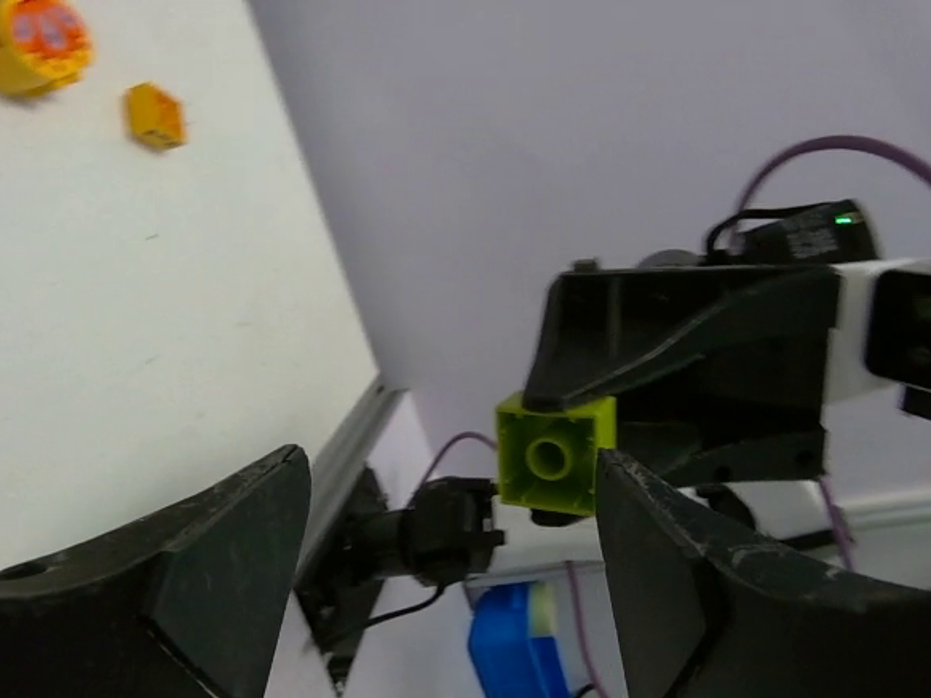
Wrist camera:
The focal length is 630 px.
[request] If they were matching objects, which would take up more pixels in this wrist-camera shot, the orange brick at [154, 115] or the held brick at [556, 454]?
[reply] the held brick
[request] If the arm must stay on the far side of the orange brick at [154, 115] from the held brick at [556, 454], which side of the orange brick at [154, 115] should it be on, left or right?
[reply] left
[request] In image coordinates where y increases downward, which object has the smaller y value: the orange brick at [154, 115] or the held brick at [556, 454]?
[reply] the orange brick
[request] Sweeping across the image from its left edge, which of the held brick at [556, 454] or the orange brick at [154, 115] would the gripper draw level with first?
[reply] the orange brick
